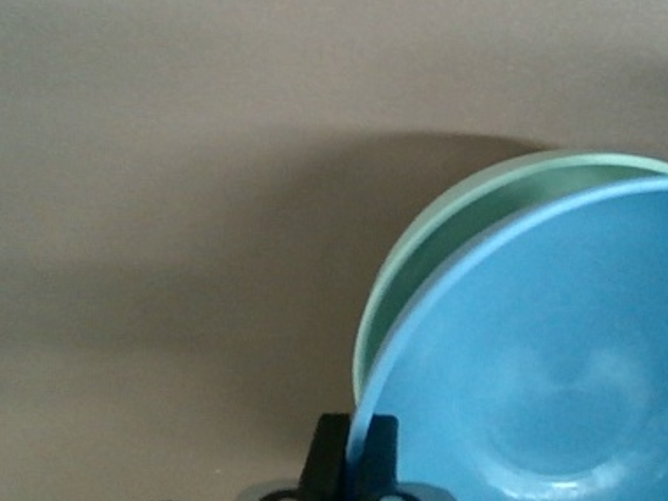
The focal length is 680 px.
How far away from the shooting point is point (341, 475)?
0.139 m

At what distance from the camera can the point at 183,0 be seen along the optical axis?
0.693 ft

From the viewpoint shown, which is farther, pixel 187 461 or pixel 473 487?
pixel 187 461

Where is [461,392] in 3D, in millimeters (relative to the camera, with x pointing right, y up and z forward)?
(36, -40, 189)

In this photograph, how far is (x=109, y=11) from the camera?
213mm

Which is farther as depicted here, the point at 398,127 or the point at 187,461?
the point at 187,461

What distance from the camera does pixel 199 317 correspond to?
256mm

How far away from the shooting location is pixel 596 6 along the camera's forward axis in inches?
8.28

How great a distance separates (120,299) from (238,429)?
70mm

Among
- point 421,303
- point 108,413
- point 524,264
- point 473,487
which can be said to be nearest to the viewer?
point 421,303

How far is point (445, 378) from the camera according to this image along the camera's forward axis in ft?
0.606

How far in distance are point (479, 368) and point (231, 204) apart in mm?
103

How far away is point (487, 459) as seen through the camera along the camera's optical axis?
0.197 metres

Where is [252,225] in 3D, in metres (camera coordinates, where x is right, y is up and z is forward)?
(-0.028, 0.009, 0.241)

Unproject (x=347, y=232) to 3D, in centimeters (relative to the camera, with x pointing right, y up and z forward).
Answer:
(0.5, 0.6, 24.3)

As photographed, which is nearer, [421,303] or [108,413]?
[421,303]

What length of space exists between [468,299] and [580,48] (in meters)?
0.101

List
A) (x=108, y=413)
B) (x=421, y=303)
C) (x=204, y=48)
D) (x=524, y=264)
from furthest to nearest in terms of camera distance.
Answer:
(x=108, y=413) > (x=204, y=48) > (x=524, y=264) > (x=421, y=303)

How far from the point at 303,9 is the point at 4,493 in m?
0.223

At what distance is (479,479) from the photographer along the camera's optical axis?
195 mm

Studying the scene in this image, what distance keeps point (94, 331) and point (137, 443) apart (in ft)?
0.171

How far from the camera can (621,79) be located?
220mm

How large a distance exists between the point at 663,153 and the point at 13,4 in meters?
0.218
